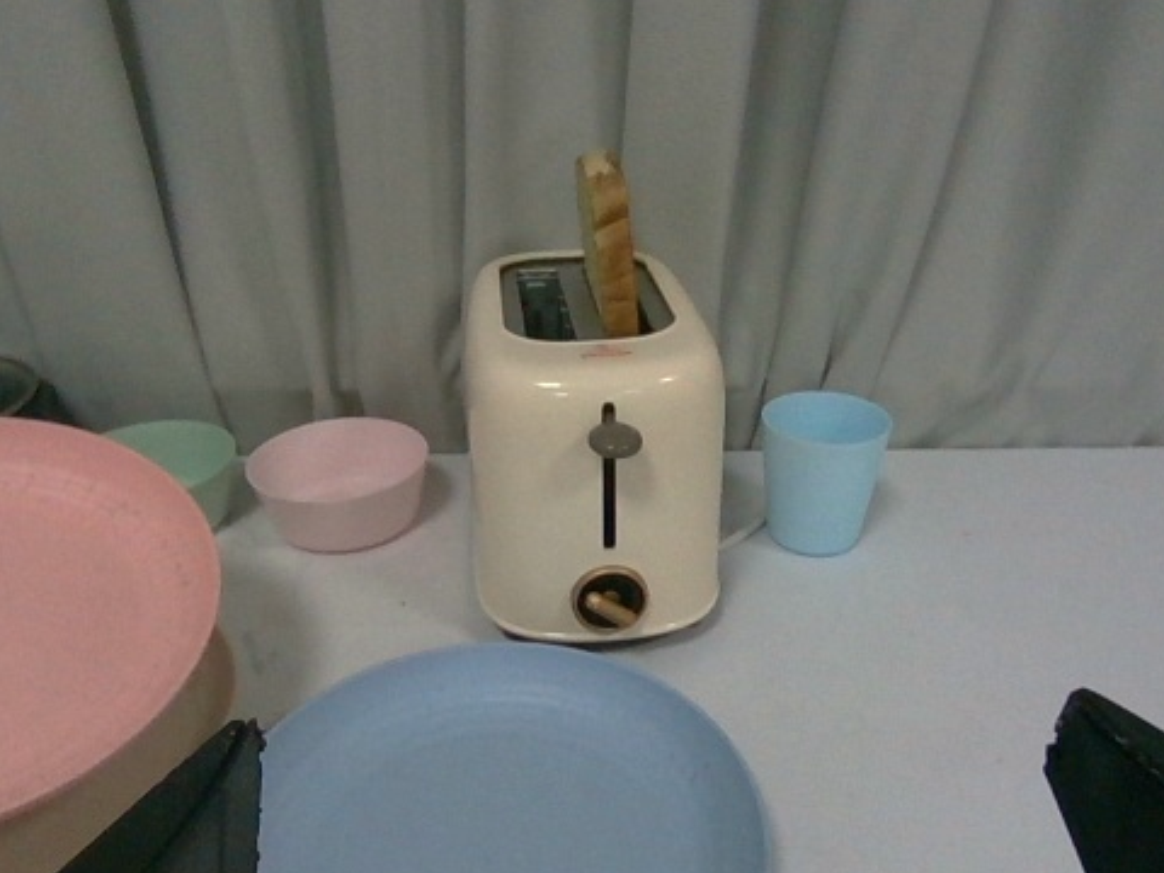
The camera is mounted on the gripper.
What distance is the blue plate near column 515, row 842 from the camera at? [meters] 0.405 m
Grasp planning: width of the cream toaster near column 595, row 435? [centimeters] 12.4 cm
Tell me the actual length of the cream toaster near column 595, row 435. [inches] 7.4 in
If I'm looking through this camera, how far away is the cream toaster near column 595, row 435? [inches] 17.4 in
